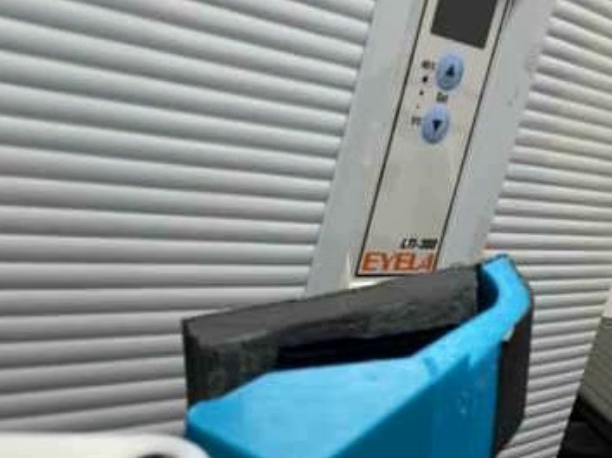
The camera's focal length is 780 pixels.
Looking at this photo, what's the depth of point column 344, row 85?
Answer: about 23.0 cm
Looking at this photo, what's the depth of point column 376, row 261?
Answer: about 26.6 cm
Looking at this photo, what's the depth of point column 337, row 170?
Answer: about 24.0 cm
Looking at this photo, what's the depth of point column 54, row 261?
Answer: about 20.3 cm
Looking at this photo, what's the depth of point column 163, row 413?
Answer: about 23.7 cm
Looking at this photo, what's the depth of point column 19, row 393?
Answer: about 21.2 cm
